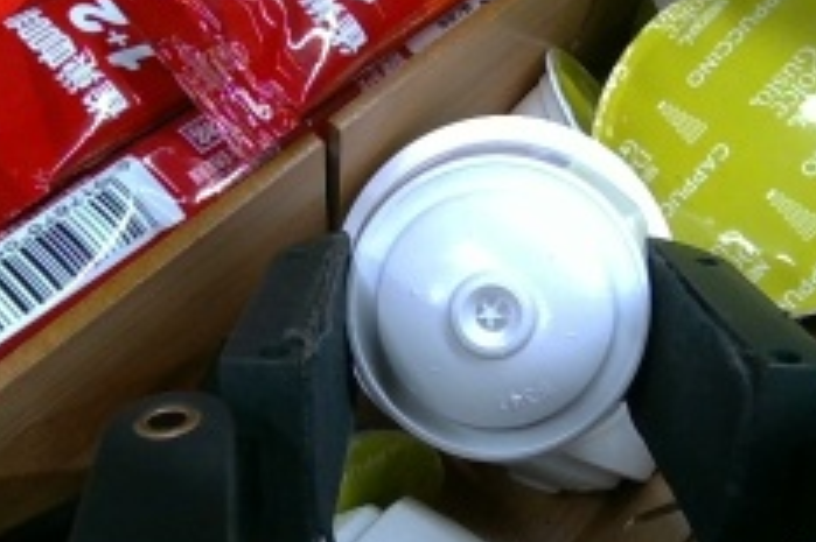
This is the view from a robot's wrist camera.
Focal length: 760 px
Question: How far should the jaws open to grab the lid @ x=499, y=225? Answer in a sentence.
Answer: The physical width of the lid @ x=499, y=225 comes out to 3.6 centimeters.

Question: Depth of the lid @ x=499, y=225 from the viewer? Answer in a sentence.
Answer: The z-distance from the camera to the lid @ x=499, y=225 is 8.9 centimeters.

